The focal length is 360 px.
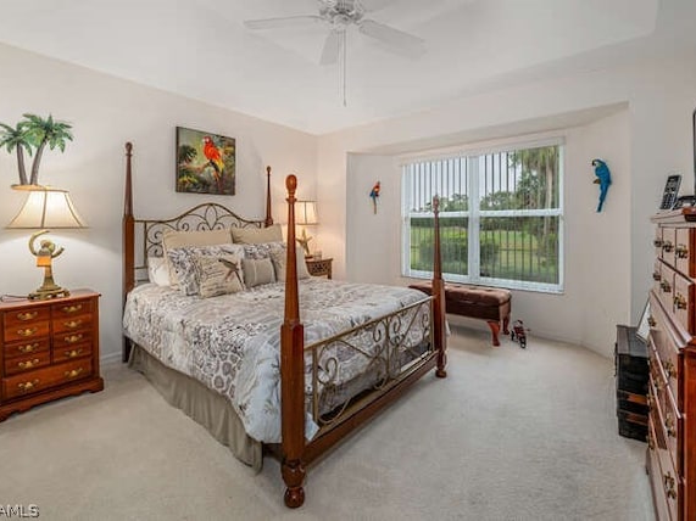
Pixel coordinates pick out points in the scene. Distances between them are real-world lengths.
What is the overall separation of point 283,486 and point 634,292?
125 inches

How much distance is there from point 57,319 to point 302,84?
2972 millimetres

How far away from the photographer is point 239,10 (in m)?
2.44

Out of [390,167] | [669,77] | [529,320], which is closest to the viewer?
[669,77]

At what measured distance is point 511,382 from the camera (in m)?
2.96

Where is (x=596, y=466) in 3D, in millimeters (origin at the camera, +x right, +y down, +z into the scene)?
(1308, 1088, 1906)

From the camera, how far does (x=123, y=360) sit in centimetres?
332

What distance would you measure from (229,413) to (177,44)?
9.15 feet

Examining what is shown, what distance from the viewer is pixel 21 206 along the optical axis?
109 inches

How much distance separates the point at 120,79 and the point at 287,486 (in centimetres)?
362

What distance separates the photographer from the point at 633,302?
3093mm

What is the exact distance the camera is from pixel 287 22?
213cm

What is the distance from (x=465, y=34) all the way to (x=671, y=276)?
2.30m

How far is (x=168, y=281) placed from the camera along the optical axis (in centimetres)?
310

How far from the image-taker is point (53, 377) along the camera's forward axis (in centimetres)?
252

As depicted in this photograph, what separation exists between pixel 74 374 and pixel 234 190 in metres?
2.39

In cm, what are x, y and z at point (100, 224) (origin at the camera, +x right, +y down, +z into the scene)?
(-223, -32, 318)

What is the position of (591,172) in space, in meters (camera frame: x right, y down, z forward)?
(2.51, -0.91, 3.72)

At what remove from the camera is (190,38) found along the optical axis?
275cm

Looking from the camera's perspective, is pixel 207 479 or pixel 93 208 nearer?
pixel 207 479

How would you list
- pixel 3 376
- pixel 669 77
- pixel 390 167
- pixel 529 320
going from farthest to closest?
pixel 390 167 → pixel 529 320 → pixel 669 77 → pixel 3 376

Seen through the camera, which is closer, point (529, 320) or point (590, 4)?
point (590, 4)

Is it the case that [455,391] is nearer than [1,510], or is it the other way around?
[1,510]
